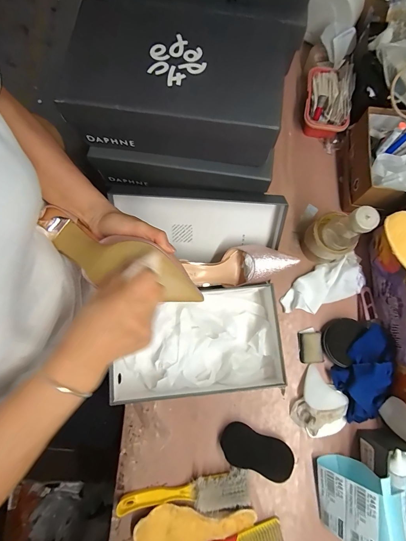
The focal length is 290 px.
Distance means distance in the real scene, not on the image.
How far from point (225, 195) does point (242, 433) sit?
1.451ft

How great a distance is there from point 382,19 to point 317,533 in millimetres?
1045

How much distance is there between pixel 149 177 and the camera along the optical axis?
500mm

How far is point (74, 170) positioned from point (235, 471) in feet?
1.821

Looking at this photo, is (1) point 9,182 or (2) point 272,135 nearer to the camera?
(1) point 9,182

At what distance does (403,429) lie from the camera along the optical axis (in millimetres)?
482

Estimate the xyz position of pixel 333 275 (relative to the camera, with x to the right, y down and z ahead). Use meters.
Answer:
(0.270, 0.010, 0.578)

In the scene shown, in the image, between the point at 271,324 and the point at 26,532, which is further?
the point at 26,532

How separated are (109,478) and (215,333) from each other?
1.859 ft

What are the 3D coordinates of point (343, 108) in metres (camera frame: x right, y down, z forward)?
(0.317, -0.366, 0.626)

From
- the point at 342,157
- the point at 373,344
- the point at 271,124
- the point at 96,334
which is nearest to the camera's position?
the point at 96,334

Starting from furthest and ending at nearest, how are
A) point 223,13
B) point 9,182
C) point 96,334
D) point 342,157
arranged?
point 342,157 > point 223,13 > point 96,334 > point 9,182

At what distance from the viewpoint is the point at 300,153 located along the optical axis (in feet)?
2.305

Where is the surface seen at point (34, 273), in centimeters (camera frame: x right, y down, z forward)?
(-18.1, 0.3, 31.3)

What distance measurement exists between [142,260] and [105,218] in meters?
0.095

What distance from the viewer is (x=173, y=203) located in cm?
51.2

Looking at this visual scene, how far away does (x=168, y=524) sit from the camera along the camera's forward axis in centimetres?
50.4

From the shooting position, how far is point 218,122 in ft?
1.226

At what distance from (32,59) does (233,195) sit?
1813 millimetres

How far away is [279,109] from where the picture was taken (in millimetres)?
378

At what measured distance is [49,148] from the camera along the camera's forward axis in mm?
366

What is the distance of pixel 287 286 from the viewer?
0.602 m

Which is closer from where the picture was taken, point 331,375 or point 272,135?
point 272,135
